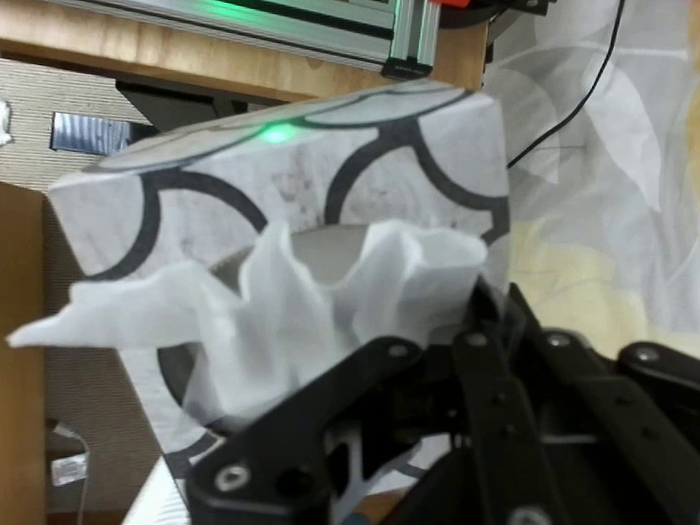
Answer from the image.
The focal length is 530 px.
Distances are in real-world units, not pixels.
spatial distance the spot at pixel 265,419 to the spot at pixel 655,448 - 7 cm
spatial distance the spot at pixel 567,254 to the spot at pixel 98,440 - 107 cm
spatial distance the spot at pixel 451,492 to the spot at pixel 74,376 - 127 cm
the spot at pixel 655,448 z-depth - 8 cm
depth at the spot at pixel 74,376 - 119 cm
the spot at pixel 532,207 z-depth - 61 cm
